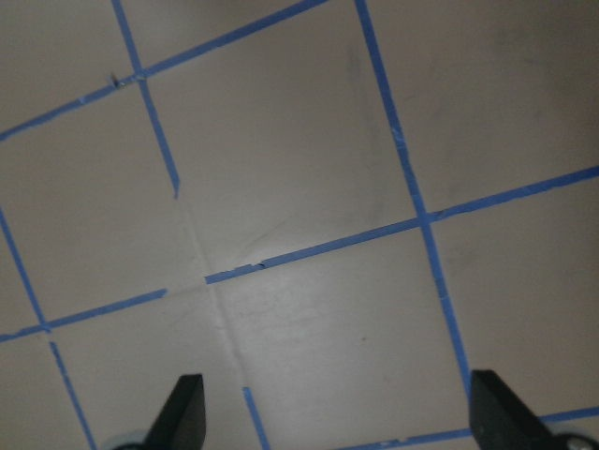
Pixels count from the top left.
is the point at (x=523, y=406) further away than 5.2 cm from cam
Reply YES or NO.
YES
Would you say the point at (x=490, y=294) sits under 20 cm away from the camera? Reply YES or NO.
NO
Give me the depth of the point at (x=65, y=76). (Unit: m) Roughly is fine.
Maybe 0.48 m.
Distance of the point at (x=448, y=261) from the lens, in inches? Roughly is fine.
Roughly 17 in from the viewpoint.
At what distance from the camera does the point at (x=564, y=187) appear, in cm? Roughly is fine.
Depth: 41 cm.
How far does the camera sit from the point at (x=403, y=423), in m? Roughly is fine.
The point at (x=403, y=423) sits about 0.48 m away.
